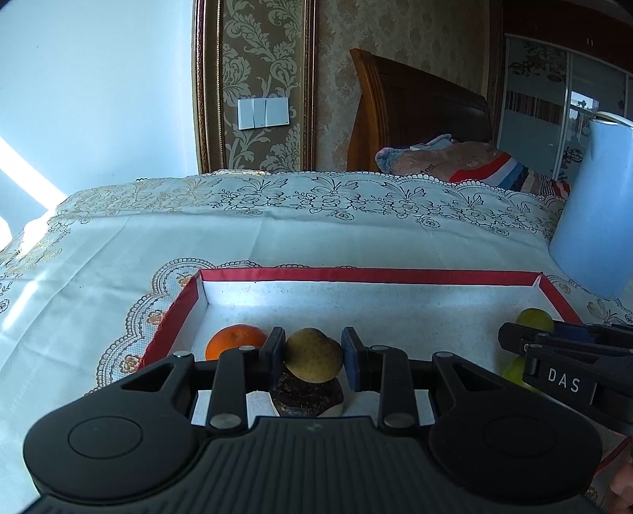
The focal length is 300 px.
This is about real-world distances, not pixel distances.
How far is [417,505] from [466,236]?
0.37 m

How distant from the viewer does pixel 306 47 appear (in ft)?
2.49

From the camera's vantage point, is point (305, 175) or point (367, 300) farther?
point (305, 175)

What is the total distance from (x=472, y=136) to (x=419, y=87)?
82.6 cm

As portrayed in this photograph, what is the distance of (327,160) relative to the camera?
3.621 feet

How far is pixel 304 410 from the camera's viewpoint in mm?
140

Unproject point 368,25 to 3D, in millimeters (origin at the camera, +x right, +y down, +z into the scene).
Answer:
(230, -989, 919)

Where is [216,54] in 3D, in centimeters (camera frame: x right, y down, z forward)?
(-24.9, -54.0, 59.3)

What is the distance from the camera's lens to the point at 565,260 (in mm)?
291

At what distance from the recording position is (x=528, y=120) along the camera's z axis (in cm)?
240.2

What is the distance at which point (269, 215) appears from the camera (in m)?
0.38

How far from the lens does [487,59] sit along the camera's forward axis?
5.844ft

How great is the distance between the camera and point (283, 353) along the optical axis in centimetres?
13.1

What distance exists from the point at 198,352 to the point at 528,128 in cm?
376.0

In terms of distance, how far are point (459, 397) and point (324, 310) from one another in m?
0.17

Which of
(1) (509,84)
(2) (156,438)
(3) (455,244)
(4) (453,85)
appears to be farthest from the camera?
(1) (509,84)

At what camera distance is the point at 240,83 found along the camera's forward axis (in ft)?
2.26

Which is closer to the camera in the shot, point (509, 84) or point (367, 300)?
point (367, 300)

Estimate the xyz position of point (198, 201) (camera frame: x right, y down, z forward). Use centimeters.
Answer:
(-17.8, -9.7, 42.8)

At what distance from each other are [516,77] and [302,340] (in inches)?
151.12

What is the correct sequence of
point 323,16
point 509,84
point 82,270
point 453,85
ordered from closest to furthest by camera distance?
point 82,270, point 323,16, point 453,85, point 509,84

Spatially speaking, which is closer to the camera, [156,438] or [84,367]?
[156,438]

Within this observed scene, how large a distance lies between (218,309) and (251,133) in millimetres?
707
